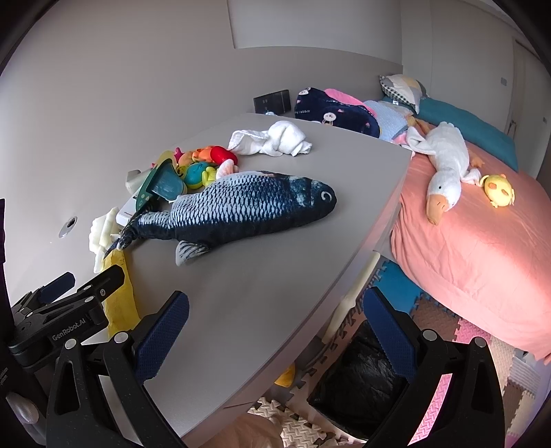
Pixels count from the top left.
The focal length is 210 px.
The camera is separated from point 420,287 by 31.6in.
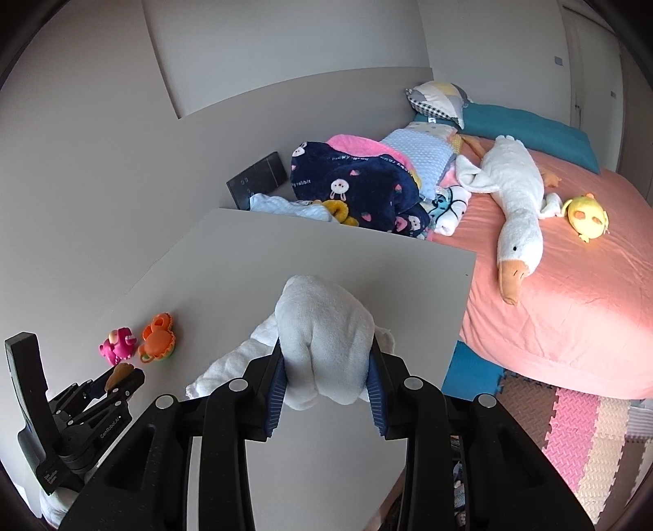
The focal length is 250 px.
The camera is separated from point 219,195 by 19.4in.
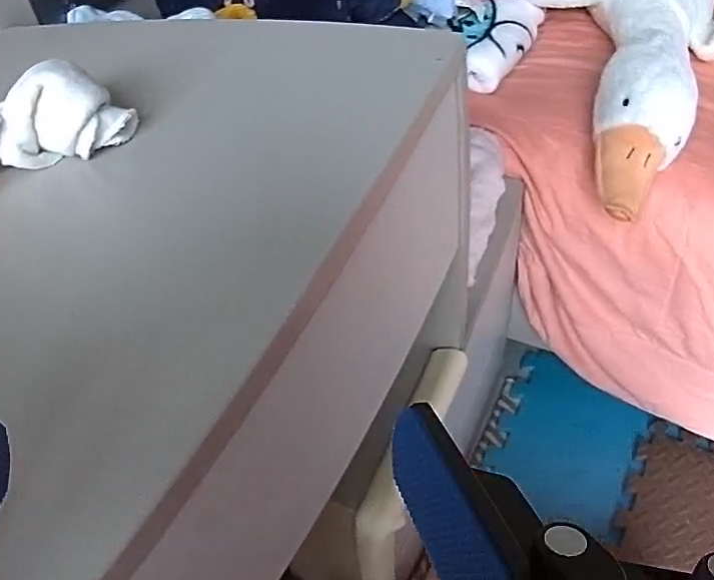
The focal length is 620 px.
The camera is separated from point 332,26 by 15.7in.
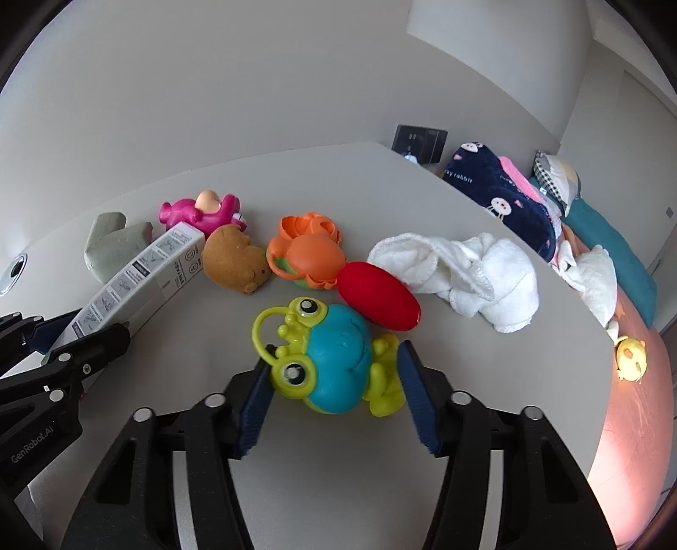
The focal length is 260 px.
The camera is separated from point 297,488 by 3.6in.
